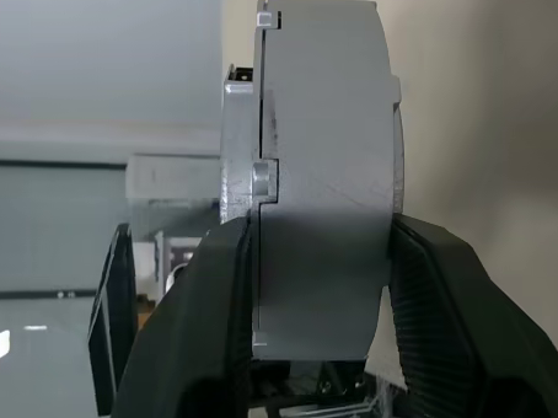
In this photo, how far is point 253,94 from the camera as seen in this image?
9.3cm

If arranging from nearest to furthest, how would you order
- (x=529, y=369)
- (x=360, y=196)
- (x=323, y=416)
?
(x=529, y=369)
(x=360, y=196)
(x=323, y=416)

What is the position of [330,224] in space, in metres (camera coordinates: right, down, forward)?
(0.009, 0.003, 0.090)

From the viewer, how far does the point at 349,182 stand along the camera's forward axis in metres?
0.090

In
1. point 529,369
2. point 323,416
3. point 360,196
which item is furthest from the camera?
point 323,416

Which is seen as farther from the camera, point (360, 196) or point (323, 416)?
point (323, 416)

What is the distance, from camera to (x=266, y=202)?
0.088 metres

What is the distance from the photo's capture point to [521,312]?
70 mm

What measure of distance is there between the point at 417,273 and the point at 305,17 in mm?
59

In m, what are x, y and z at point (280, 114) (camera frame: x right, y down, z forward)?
(0.000, -0.018, 0.091)

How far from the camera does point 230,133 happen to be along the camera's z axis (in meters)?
0.098

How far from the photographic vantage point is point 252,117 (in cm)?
9.3

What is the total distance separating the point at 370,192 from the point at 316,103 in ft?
0.065

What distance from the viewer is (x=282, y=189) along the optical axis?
89 millimetres

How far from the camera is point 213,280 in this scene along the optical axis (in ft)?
0.233

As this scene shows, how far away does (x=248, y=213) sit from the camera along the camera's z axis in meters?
0.090

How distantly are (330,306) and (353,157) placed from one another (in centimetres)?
2.9

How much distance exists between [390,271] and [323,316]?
1.6 cm

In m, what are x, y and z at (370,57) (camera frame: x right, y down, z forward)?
(0.019, -0.031, 0.098)

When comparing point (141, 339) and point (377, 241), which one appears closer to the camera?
point (141, 339)

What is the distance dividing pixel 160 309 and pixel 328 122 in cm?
4.7

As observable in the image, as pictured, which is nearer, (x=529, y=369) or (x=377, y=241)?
(x=529, y=369)
